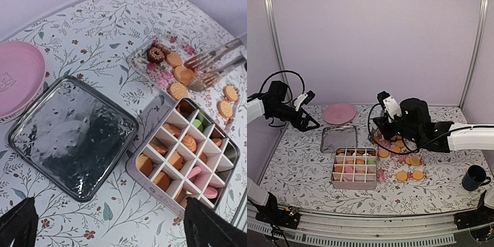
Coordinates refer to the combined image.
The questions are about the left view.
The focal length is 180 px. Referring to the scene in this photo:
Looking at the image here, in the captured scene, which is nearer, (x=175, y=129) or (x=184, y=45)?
(x=175, y=129)

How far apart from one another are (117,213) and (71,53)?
350mm

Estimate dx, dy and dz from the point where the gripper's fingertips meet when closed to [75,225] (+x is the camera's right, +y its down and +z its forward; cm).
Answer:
(-7.0, 11.9, 15.6)

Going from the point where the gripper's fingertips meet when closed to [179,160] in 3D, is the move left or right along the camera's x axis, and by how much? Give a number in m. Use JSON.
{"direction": "right", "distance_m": 0.112}

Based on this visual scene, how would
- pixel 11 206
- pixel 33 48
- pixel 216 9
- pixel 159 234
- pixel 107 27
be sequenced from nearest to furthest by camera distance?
pixel 11 206
pixel 159 234
pixel 33 48
pixel 107 27
pixel 216 9

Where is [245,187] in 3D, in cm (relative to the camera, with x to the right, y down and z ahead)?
(31.1, 16.0, 35.1)

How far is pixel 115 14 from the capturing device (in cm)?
46.2

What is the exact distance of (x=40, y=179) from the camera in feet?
0.86

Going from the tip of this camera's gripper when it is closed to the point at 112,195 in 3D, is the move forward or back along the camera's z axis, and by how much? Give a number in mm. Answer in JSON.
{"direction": "forward", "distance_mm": 189}

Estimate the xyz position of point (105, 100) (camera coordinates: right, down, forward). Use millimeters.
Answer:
(-36, -46, 340)

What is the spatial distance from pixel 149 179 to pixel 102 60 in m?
0.28

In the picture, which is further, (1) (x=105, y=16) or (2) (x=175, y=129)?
(1) (x=105, y=16)

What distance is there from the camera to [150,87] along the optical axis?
1.256 ft

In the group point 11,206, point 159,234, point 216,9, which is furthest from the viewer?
point 216,9

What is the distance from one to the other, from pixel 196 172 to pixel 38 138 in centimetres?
28.9

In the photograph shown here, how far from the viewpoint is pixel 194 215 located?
83 mm

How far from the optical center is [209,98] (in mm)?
414

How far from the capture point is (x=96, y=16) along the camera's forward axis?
1.447 feet

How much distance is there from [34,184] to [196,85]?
42.3 cm

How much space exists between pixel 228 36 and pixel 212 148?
576 mm

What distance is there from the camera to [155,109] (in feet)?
1.20

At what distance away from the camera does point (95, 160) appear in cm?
29.5

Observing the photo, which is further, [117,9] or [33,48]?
[117,9]

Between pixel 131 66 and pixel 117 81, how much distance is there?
0.06 meters

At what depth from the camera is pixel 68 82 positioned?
1.109 ft

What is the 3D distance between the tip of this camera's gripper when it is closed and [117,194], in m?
0.20

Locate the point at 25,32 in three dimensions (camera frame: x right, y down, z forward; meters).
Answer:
(-0.253, -0.239, 0.366)
